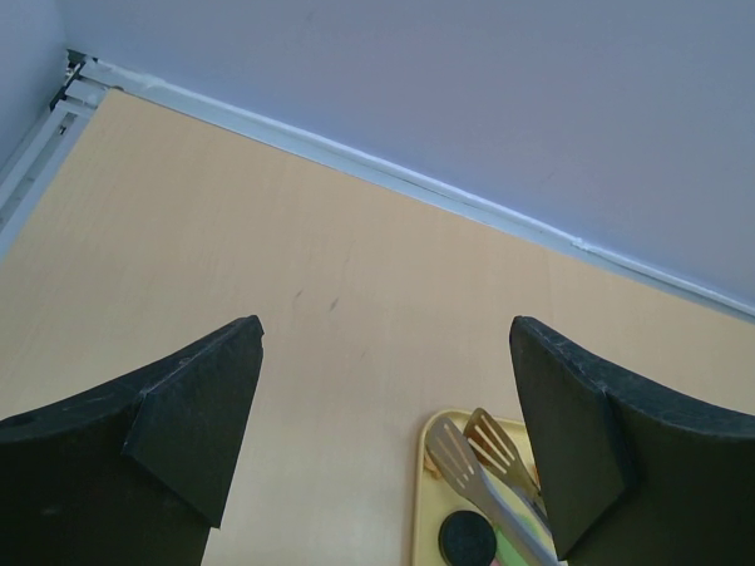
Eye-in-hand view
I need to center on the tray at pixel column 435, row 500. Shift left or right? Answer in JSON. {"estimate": "right"}
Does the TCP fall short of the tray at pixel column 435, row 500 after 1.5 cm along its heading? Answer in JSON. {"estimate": true}
